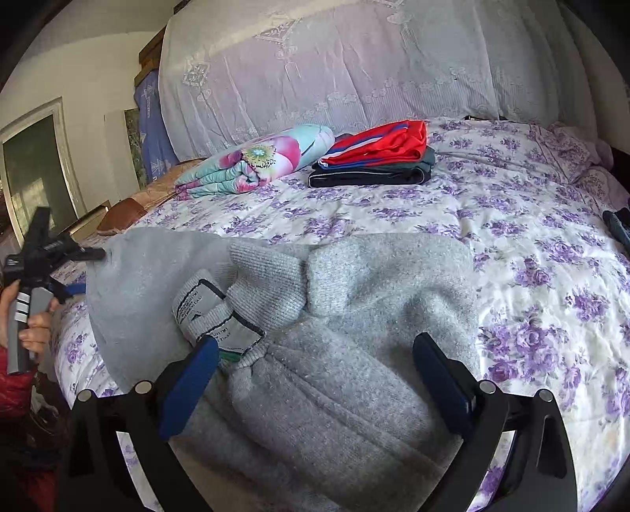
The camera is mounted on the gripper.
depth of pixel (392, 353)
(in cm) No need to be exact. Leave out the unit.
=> 11
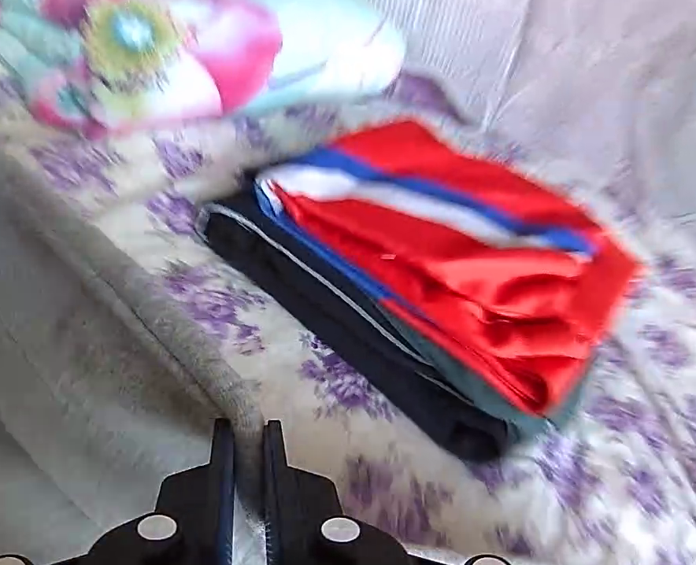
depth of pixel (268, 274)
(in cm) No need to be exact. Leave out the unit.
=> 31
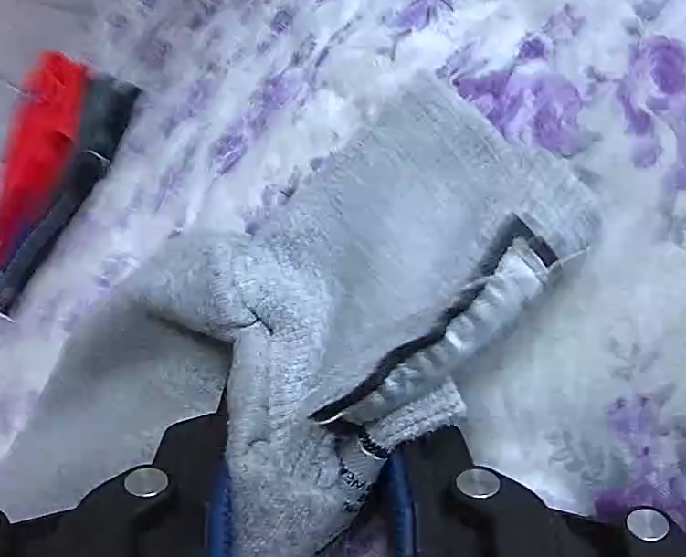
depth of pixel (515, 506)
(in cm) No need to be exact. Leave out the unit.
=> 7
